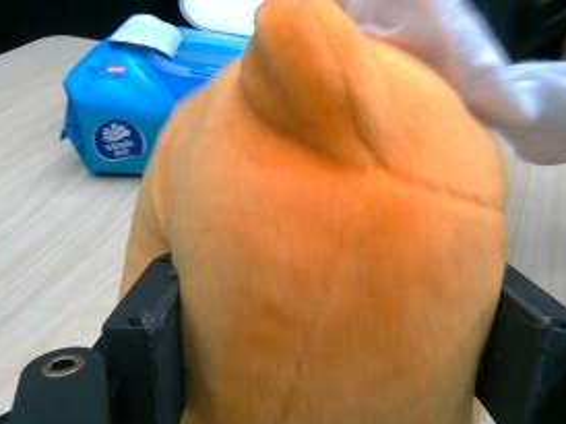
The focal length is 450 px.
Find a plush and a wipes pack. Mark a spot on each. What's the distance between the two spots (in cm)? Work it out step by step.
Plush: at (319, 203), depth: about 7.2 cm
Wipes pack: at (155, 61), depth: about 29.6 cm
Offset across the image: about 14.8 cm
Depth offset = 29.6 - 7.2 = 22.4 cm
Total distance = sqrt(offset across the image^2 + depth offset^2) = sqrt(14.8^2 + 22.4^2) = 26.8 cm
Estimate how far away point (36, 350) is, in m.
0.215
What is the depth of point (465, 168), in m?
0.075
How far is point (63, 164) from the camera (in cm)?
33.5
